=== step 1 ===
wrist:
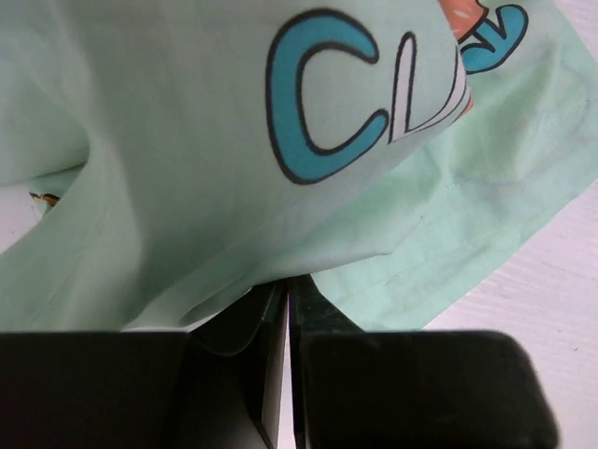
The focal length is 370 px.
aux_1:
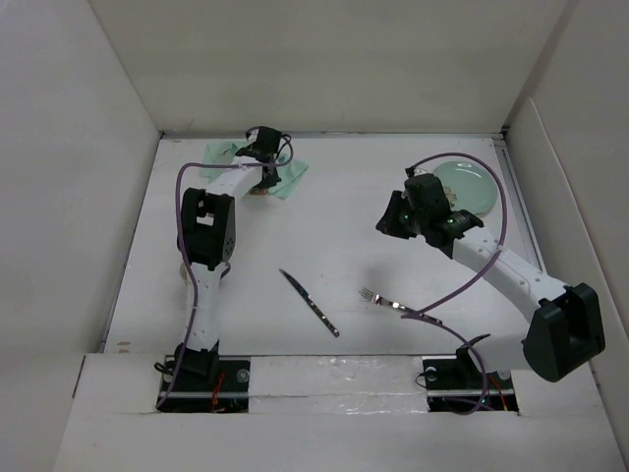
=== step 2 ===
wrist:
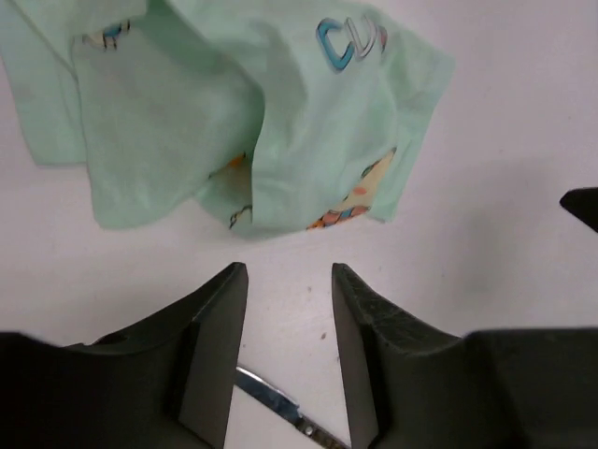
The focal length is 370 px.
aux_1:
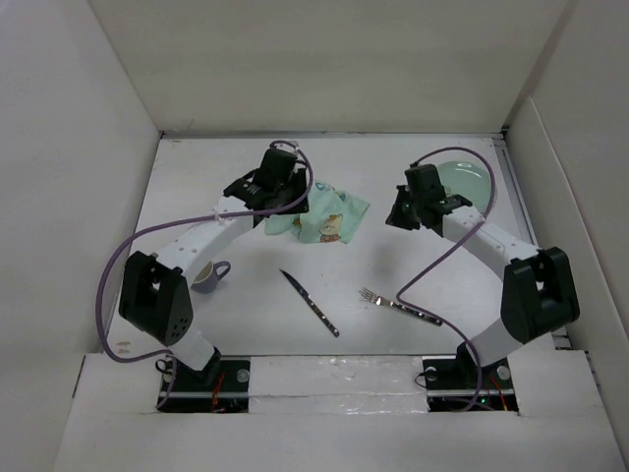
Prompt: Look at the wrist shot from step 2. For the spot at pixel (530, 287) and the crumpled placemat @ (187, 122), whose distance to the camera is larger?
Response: My answer is the spot at pixel (530, 287).

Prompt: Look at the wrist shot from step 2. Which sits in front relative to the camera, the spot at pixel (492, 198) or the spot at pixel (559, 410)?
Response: The spot at pixel (559, 410) is in front.

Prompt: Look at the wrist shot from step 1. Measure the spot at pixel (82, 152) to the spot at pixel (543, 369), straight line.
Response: My estimate is 22.3 centimeters.

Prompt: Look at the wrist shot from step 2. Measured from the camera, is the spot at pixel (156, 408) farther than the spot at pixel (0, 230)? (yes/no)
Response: No

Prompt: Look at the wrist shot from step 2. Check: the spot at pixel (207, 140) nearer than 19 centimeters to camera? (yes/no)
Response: No

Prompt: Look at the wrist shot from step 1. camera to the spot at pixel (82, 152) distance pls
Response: Looks like 13.5 centimeters.

